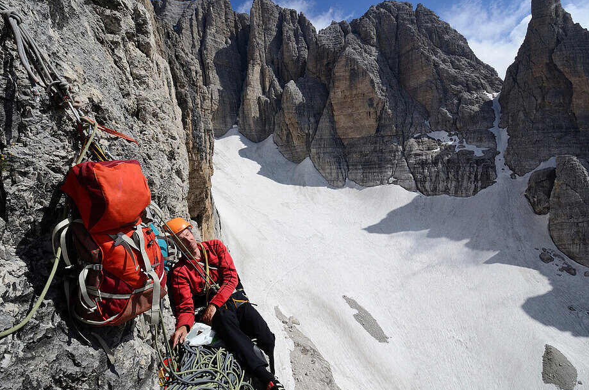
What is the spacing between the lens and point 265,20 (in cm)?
4867

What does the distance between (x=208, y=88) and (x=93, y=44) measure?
42.7 metres

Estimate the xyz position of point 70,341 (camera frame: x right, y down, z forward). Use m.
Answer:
(-1.85, 1.20, 2.42)

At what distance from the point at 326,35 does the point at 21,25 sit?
47497 mm

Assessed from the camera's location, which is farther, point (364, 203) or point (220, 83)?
point (220, 83)

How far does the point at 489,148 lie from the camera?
33.5 metres

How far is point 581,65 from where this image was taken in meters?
29.4

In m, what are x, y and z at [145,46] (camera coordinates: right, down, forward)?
(-3.30, -3.29, 6.38)

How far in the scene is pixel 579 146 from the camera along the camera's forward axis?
95.8ft

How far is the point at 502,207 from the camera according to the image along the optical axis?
29.1m

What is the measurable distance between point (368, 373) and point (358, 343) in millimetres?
1701

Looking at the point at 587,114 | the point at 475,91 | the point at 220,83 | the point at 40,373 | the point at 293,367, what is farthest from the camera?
the point at 220,83

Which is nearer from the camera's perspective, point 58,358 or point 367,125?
point 58,358

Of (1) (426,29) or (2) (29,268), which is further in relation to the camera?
(1) (426,29)

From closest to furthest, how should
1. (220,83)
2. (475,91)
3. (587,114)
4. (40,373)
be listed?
(40,373)
(587,114)
(475,91)
(220,83)

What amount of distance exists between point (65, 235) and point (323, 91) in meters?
44.5

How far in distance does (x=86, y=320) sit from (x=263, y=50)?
5069cm

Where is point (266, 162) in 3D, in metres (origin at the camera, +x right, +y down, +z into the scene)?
(-3.94, -4.47, 40.26)

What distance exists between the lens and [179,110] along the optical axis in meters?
9.38

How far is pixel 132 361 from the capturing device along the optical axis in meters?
2.88

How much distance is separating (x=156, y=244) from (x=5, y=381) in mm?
1367

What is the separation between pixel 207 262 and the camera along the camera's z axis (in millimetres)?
4750

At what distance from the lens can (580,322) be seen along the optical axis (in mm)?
19586
